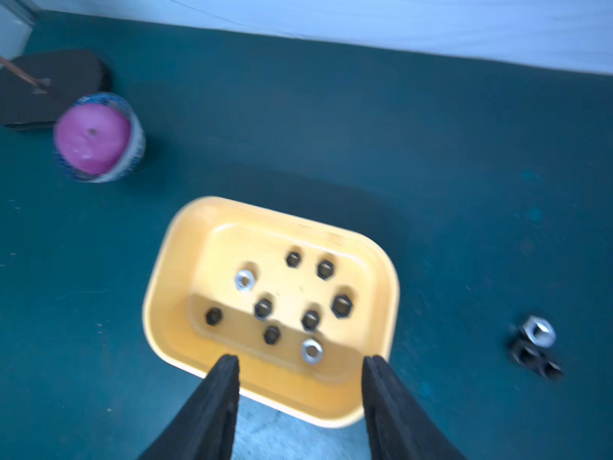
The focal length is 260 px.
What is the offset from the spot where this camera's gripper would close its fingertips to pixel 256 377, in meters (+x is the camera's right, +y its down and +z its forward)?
(-0.048, 0.095, 0.175)

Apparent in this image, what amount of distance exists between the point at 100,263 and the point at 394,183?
1.367 ft

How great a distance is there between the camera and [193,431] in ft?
0.198

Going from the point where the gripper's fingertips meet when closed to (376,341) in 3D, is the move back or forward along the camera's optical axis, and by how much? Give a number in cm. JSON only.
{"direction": "forward", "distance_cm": 16.8}

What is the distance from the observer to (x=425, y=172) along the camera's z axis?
1.099 feet

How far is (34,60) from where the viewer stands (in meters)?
0.406

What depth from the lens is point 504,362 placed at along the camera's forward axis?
28.8cm

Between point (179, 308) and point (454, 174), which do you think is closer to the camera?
point (179, 308)

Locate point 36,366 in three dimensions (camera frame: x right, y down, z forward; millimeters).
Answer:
(-367, 173, 330)

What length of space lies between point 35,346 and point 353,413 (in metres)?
0.429

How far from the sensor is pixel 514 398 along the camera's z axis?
0.919ft

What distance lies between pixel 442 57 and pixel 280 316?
390 millimetres

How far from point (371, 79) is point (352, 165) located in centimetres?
12.5

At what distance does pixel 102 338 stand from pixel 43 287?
12.6 cm

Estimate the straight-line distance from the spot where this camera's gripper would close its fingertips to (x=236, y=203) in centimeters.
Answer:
21.2

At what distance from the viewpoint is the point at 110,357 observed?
324 millimetres

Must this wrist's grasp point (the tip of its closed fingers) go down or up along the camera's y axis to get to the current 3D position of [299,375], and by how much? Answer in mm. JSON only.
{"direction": "down", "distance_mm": 106}

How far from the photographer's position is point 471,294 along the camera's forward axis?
0.303 metres

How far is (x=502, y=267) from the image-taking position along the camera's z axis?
30.6 cm

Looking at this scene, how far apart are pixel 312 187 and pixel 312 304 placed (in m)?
0.140

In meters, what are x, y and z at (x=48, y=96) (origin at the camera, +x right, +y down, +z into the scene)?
(-0.419, -0.202, 0.388)

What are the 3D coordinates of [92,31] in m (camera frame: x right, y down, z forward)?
(-0.387, -0.335, 0.437)

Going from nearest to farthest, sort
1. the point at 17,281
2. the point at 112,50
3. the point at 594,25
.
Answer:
the point at 594,25 → the point at 17,281 → the point at 112,50

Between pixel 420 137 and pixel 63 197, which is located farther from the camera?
pixel 63 197

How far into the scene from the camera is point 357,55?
378 mm

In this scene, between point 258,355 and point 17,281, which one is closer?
point 258,355

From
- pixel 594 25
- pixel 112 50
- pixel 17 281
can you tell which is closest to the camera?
pixel 594 25
